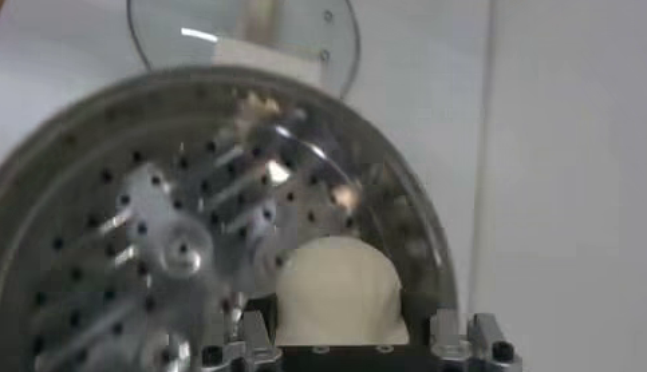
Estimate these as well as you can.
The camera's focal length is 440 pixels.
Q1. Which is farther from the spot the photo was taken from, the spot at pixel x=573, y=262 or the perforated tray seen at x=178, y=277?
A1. The spot at pixel x=573, y=262.

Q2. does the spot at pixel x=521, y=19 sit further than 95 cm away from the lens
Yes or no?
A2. No.

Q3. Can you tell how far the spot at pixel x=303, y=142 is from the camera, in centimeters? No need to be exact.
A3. ~35 cm.

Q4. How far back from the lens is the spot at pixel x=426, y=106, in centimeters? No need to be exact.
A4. ~61 cm.

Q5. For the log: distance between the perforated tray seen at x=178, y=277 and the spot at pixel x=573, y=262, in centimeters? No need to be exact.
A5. ~39 cm.

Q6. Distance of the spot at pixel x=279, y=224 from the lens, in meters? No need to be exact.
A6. ~0.35 m.

